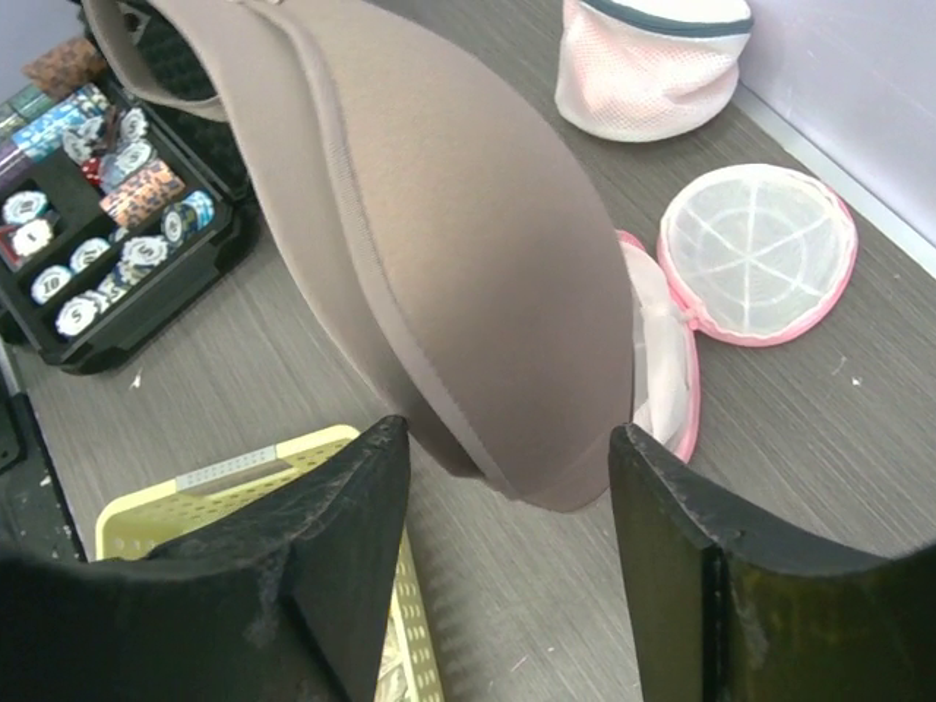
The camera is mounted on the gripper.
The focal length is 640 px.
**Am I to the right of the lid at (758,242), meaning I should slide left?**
No.

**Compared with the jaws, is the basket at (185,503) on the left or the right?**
Left.

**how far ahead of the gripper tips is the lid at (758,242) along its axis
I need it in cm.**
Approximately 33.1 centimeters.

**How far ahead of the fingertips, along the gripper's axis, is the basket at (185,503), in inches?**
Approximately 5.4 inches.

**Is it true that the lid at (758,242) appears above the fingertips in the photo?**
Yes.

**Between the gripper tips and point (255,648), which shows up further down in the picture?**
Point (255,648).

